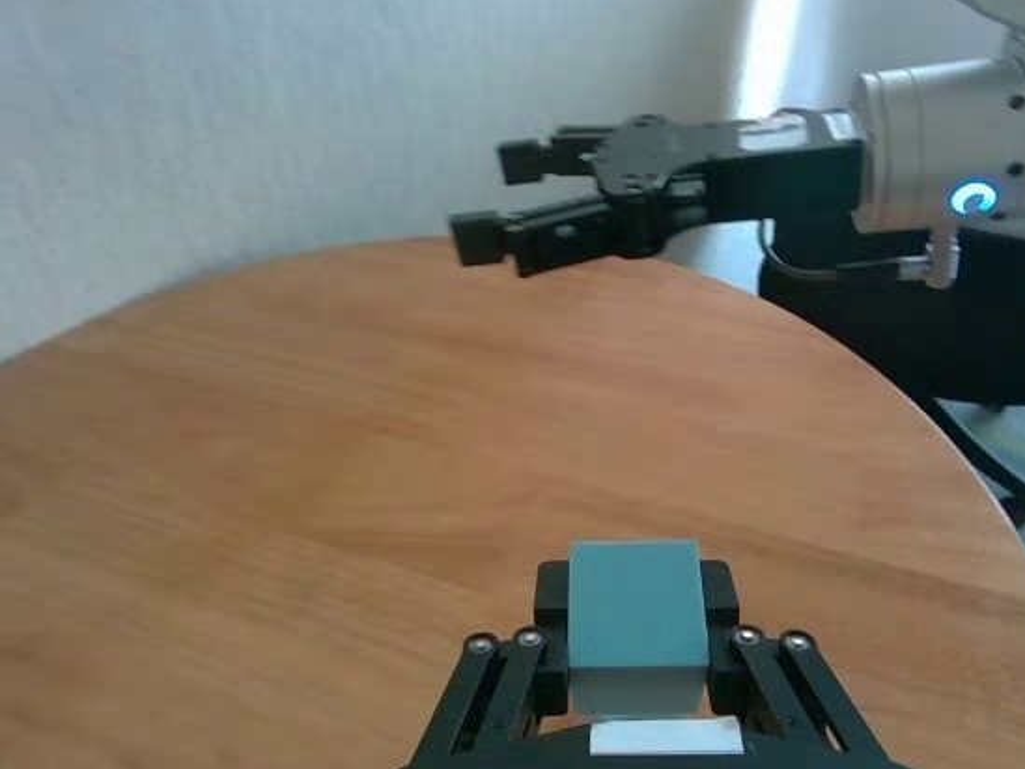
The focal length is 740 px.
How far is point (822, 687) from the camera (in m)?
0.13
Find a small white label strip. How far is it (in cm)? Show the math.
Location: (620, 736)
Endpoints: (590, 740), (739, 735)
Size in the image = √((739 − 590)² + (740 − 735)²) = 149 px
Physical size ≈ 2.2 cm
Depth = focal length × physical size / size in the image = 740 × 2.2 / 149 = 10.9 cm
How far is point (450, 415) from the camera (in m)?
0.41
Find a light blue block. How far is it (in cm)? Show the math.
Location: (637, 605)
Endpoints: (568, 629), (704, 629)
Size in the image = 704 − 568 = 136 px
Physical size ≈ 2.8 cm
Depth = focal length × physical size / size in the image = 740 × 2.8 / 136 = 15.2 cm
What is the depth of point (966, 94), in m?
0.24
